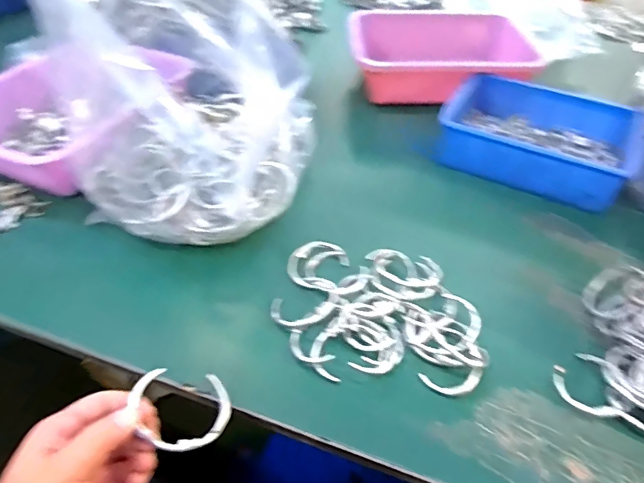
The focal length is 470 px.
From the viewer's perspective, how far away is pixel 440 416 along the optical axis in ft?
1.328

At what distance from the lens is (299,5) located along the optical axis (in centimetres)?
100.5

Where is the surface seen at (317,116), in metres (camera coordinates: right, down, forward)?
(-0.006, -0.192, 0.715)

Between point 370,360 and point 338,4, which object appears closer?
point 370,360

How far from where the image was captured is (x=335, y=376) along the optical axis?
16.82 inches

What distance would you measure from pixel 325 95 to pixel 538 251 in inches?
17.41

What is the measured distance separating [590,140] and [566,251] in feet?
0.737

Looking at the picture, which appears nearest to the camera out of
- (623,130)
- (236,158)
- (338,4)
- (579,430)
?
(579,430)

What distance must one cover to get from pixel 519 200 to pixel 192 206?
41.2 centimetres

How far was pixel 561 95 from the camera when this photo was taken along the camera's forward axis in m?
0.663

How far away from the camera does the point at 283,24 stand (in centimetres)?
94.6

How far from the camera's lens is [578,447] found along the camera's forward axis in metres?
0.380

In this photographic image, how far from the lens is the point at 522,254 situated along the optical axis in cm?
54.8

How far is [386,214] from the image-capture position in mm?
592

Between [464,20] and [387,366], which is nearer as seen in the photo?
[387,366]

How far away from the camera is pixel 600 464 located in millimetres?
372

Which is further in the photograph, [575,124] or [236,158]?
[575,124]

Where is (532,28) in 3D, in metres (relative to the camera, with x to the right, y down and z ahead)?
(0.433, -0.437, 0.941)

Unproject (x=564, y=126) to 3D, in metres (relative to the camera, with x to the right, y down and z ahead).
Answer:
(0.358, -0.170, 0.678)

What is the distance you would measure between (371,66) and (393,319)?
0.463 meters

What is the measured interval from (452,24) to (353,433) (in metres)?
0.762

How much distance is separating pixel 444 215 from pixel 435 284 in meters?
0.138

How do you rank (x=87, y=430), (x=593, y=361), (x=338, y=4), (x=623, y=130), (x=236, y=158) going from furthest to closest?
1. (x=338, y=4)
2. (x=623, y=130)
3. (x=236, y=158)
4. (x=593, y=361)
5. (x=87, y=430)
